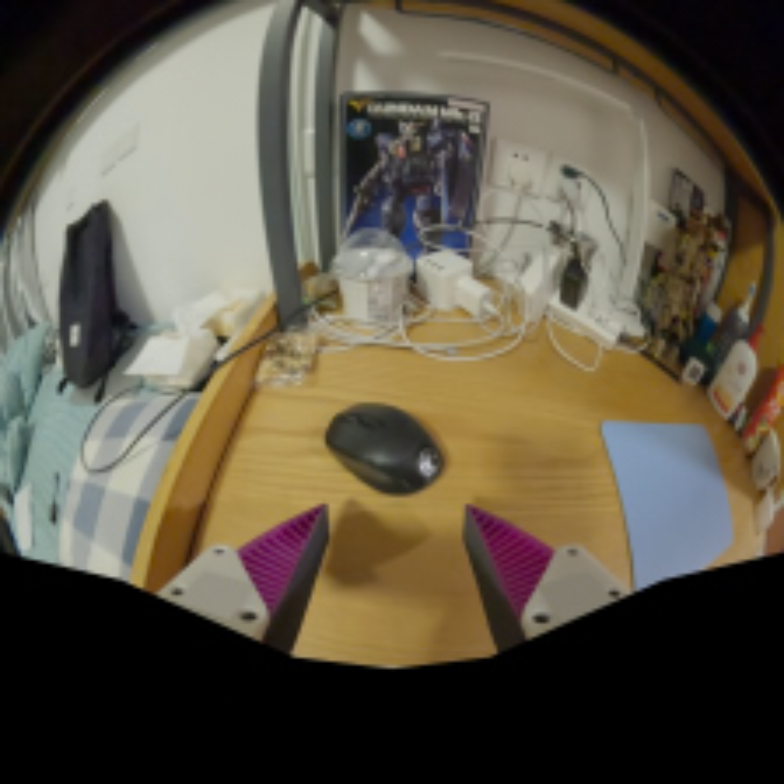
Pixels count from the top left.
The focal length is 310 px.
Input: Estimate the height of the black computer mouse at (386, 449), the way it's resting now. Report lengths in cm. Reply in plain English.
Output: I'd say 3.4 centimetres.
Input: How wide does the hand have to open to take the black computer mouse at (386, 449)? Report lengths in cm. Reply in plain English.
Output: It's about 6.0 centimetres across.
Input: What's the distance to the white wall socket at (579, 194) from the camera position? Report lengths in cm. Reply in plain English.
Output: It's roughly 35.5 centimetres from the lens.
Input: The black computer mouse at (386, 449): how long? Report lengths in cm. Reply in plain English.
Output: Approximately 9.1 centimetres.
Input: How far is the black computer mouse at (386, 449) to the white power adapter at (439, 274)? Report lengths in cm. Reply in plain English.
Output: Just about 25.0 centimetres.
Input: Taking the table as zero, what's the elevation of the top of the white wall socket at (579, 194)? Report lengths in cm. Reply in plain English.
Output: Its top is 24.2 centimetres up.
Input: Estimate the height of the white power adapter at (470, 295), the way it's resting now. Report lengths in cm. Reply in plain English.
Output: Its top is 4.8 centimetres up.
